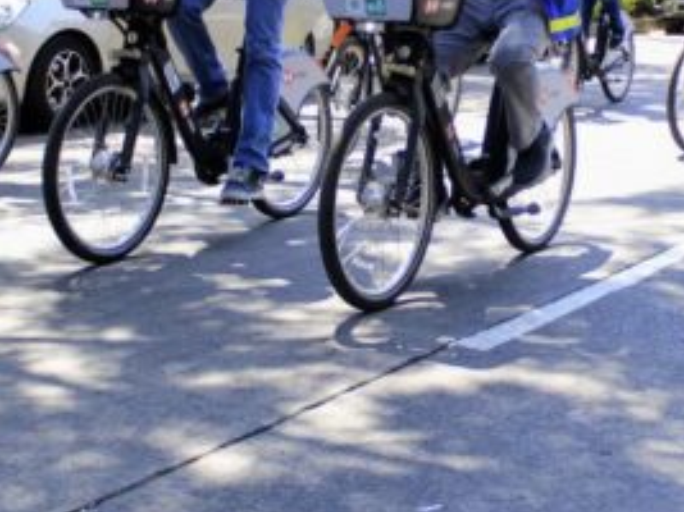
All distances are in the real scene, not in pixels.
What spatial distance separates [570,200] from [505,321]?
7.24ft

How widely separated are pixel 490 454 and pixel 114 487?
1.03 meters

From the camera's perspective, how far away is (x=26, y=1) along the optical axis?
33.0 feet

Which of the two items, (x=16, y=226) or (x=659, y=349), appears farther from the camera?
(x=16, y=226)

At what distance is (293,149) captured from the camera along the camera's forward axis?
7471 mm

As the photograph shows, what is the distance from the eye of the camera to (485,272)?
6.60 m

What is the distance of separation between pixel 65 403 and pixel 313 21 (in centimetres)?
801

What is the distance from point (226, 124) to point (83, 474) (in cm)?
307

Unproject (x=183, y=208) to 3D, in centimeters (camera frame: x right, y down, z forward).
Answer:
(-79, -24, 788)

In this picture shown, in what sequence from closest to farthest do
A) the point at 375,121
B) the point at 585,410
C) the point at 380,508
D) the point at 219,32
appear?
1. the point at 380,508
2. the point at 585,410
3. the point at 375,121
4. the point at 219,32

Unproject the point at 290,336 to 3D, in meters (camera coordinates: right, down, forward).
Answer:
(-0.18, 0.28, 5.56)

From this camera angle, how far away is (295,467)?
4.29 metres

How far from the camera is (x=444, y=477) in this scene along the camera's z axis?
13.8 feet

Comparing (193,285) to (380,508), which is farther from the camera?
(193,285)

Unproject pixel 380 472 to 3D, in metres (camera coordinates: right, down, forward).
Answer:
(0.10, 0.58, 4.25)

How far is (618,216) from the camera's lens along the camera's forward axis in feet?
25.8

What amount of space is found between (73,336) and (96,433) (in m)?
1.06

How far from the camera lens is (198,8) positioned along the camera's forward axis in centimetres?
694

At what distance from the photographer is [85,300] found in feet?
19.9

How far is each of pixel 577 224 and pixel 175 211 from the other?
78.0 inches

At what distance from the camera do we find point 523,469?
4.28 meters

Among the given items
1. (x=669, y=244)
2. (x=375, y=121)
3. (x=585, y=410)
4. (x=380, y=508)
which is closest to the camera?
(x=380, y=508)

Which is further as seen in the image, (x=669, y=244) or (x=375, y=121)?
(x=669, y=244)
